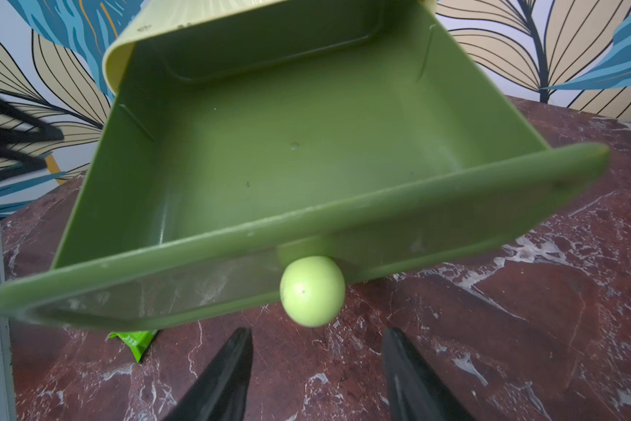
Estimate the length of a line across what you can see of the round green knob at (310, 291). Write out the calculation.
Real size ≈ 2.3 cm
Edges: (280, 291), (345, 291)
Size in pixels = 345 − 280 = 65 px
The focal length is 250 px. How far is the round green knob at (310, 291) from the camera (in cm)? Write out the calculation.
Depth = focal length × real size ÷ size in pixels = 250 × 2.3 ÷ 65 = 8.8 cm
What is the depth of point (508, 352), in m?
0.206
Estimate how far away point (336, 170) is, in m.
0.145
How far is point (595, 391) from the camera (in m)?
0.183
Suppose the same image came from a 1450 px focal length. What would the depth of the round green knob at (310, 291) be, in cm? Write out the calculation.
Depth = focal length × real size ÷ size in pixels = 1450 × 2.3 ÷ 65 = 51.3 cm
